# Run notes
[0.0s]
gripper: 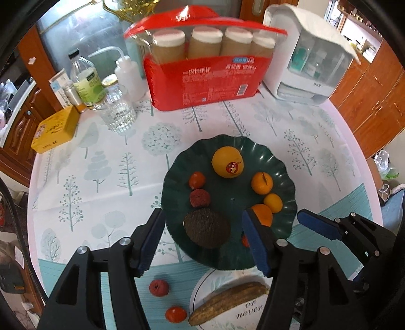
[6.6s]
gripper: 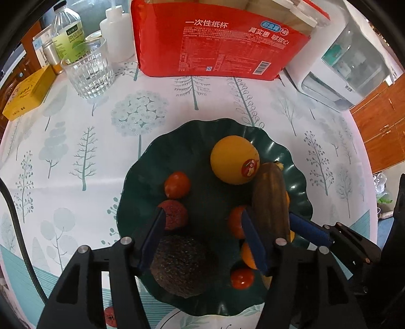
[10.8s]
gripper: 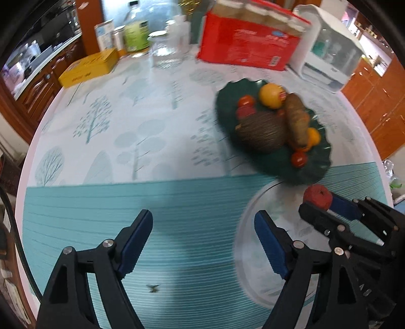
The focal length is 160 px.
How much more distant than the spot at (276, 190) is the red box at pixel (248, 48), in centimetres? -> 8.7
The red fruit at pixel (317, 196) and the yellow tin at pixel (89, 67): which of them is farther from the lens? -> yellow tin
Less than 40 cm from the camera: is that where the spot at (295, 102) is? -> Yes
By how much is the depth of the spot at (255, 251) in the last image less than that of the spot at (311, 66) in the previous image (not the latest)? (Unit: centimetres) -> 3.3
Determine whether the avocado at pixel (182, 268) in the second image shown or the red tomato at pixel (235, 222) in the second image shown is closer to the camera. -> avocado
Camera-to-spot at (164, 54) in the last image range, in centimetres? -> 29.2
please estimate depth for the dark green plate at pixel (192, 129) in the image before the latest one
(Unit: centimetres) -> 18.2
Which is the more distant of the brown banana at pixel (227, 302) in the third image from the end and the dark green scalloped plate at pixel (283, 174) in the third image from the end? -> dark green scalloped plate
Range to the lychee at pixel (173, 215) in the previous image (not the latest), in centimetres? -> 14.5
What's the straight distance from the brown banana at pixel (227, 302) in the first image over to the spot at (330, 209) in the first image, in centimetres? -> 31.0
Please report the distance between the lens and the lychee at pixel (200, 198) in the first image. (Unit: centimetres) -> 24.5
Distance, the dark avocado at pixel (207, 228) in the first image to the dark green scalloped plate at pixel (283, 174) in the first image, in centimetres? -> 18.6
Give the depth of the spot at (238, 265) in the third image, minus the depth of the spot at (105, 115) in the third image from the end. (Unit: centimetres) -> -11.5
